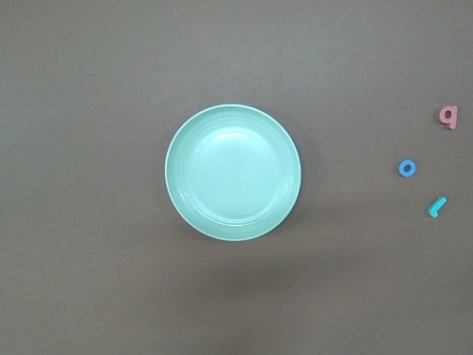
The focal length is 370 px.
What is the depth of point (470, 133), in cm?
53.9
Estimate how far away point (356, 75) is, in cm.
52.1
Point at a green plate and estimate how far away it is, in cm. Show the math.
Location: (232, 158)
Edges: (233, 104), (233, 240)
Span in pixels = 240 - 104 = 136 px
True span ≈ 19.6 cm
Depth = focal length * true span / span in pixels = 370 * 19.6 / 136 = 53.3 cm
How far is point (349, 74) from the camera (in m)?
0.520
